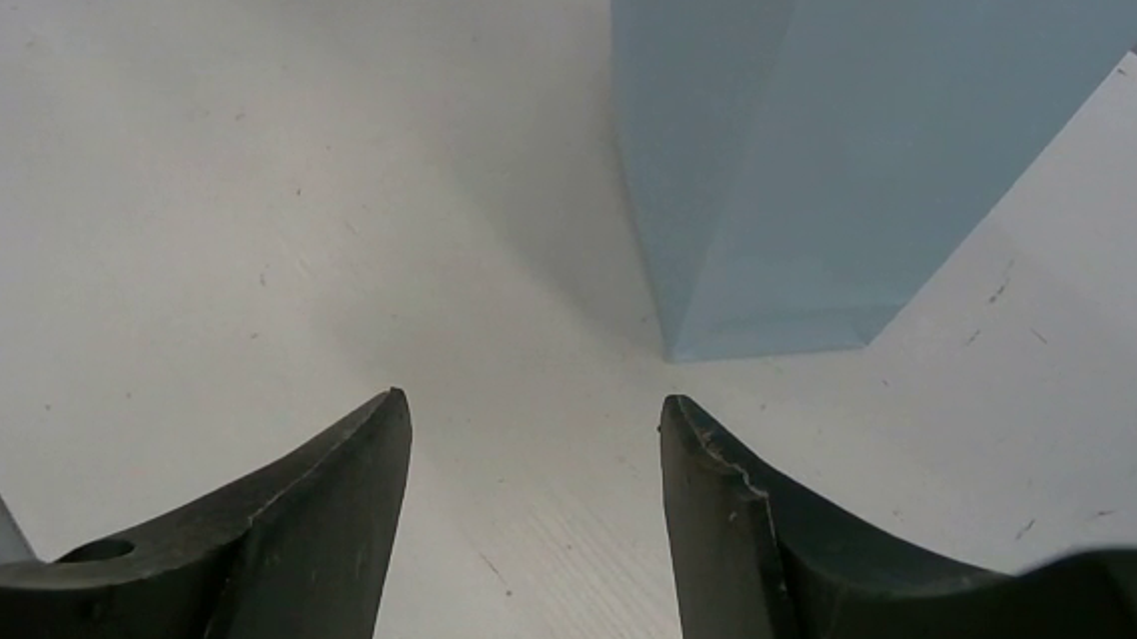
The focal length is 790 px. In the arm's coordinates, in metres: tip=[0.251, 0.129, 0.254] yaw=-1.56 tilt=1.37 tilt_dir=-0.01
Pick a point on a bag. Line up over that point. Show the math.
Bag: pixel (849, 53)
Spot straight below the gripper: (513, 598)
Offset right in the picture ≈ 0.088 m
Offset up in the picture ≈ 0.118 m
Picture right, in the arm's axes = (cos(yaw), sin(yaw)) = (cos(-1.56), sin(-1.56)) = (0.011, -1.000)
Picture up, in the arm's axes = (-sin(yaw), cos(yaw)) = (1.000, 0.011)
Move = offset right × picture right + offset up × picture up = 0.088 × (0.011, -1.000) + 0.118 × (1.000, 0.011) = (0.119, -0.087) m
Goal = tip + move = (0.251, 0.129) + (0.119, -0.087) = (0.370, 0.042) m
Distance to move = √(0.119² + (-0.087)²) = 0.147 m
Already lined up (within 0.02 m)? 0.147 ≥ 0.02, so no
